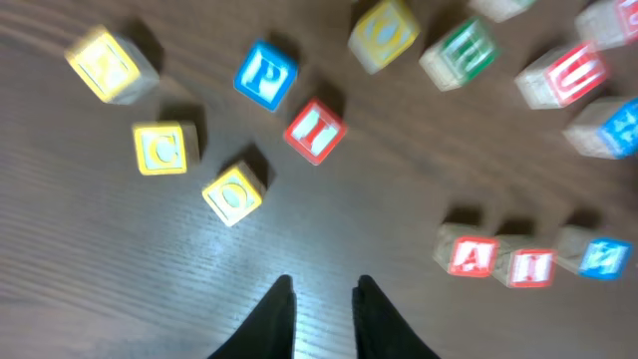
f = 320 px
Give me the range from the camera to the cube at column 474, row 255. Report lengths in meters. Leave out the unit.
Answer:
0.232
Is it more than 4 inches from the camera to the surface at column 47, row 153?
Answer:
yes
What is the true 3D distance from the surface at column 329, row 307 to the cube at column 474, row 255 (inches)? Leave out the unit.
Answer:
4.7
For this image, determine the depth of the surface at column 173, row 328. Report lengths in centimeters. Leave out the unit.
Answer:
25.9
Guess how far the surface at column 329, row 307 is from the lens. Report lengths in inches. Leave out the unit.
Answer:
10.4
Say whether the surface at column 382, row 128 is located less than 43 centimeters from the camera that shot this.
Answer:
yes
